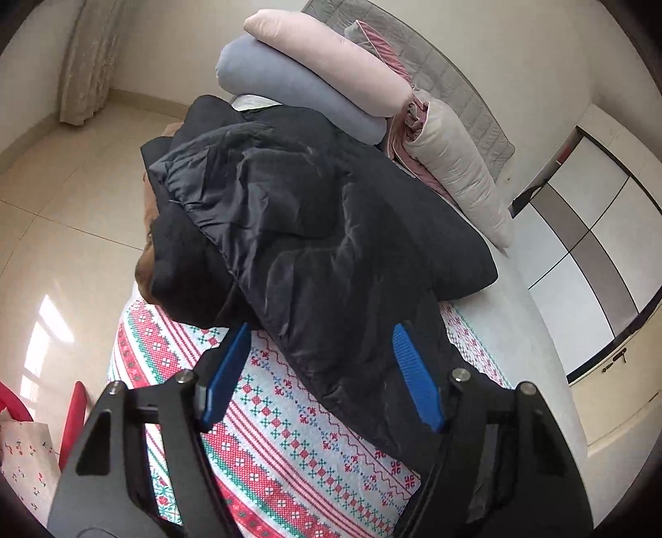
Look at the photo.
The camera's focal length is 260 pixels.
<question>In this picture, how far from the camera is the spot at pixel (432,178)?
1: 39.7 inches
2: 19.6 inches</question>
<answer>1: 39.7 inches</answer>
<question>In this picture, how far from the camera is the spot at pixel (484,120)?
1: 67.5 inches
2: 23.5 inches
3: 33.4 inches
4: 47.5 inches</question>
<answer>4: 47.5 inches</answer>
<question>In this picture, how far from the camera is the spot at pixel (236,463)?
1: 0.8 inches
2: 4.4 inches
3: 2.5 inches
4: 1.4 inches</question>
<answer>2: 4.4 inches</answer>
<question>In this picture, how far from the camera is the spot at pixel (181,294)?
1: 4.0 inches
2: 5.9 inches
3: 8.6 inches
4: 12.6 inches</question>
<answer>1: 4.0 inches</answer>
<question>In this picture, how far from the camera is the spot at pixel (507,332)?
1: 138.6 inches
2: 21.1 inches
3: 39.5 inches
4: 74.0 inches</question>
<answer>2: 21.1 inches</answer>
